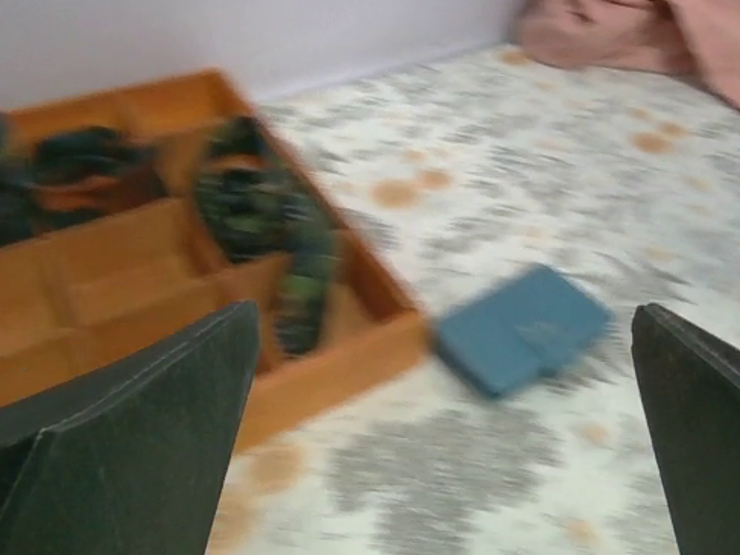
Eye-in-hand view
To get my fingers lined up with the orange wooden divided tray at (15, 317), which way and how far do I move sideways, in mm? Answer: left 278
How far away from the viewer does the orange wooden divided tray sit, in mm? Just the number. Answer: 411
